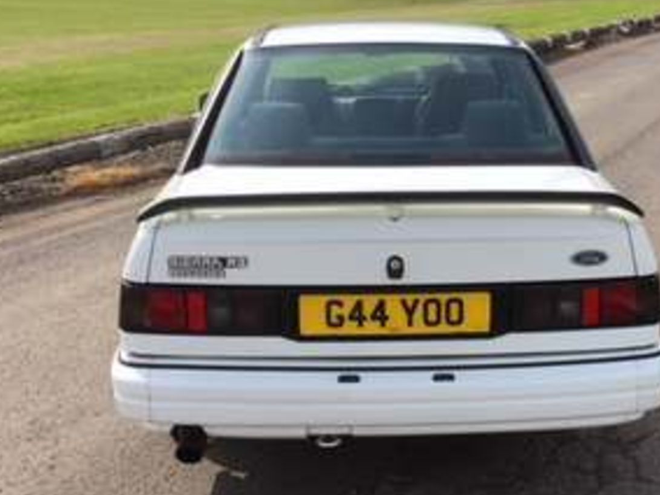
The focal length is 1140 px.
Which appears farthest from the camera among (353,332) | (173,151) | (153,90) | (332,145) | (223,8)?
(223,8)

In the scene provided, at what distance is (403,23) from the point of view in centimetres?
545

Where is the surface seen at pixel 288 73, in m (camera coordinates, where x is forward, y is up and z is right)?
(4.68, 0.70, -0.17)

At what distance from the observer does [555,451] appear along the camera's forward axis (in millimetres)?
4302

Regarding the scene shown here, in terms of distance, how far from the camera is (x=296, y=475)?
4140 mm

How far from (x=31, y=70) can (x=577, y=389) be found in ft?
61.5

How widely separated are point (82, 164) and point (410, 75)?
6.45m

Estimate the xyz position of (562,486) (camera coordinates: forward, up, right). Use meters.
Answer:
(3.99, -0.85, 0.83)

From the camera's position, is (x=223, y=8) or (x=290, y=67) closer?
(x=290, y=67)

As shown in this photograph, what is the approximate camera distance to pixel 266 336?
3.48 m

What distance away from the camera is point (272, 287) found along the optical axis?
3.46 metres

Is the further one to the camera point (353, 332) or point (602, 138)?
point (602, 138)

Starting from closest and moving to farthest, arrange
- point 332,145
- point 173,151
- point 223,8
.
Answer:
point 332,145 → point 173,151 → point 223,8

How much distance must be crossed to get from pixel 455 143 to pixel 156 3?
55.9 metres

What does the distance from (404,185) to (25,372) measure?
2480 millimetres

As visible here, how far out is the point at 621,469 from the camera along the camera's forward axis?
410 centimetres

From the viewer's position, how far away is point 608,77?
19299 millimetres

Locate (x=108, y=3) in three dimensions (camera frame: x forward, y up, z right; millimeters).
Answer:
(58584, 12203, -11041)

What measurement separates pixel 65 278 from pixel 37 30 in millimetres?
31013

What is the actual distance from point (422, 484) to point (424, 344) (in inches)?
31.2

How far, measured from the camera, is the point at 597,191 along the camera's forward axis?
3.54m

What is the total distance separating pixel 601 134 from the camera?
1259cm

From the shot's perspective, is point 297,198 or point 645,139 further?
point 645,139
